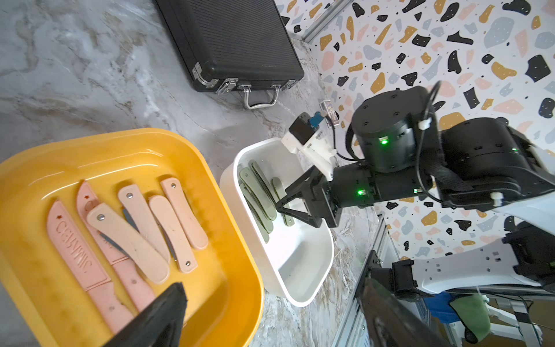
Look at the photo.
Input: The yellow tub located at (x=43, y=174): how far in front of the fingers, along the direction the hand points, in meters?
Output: 0.088 meters
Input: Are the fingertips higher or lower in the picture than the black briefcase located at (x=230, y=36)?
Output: Lower
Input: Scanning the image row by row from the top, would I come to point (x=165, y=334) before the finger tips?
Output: No
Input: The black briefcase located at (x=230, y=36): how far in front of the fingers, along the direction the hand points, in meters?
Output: 0.331 meters
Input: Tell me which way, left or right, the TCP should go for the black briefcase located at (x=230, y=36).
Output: Left
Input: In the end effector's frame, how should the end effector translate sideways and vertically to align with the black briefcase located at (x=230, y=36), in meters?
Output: 0.074 meters to the left and 0.142 meters up
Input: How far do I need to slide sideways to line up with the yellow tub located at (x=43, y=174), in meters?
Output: 0.197 meters to the left
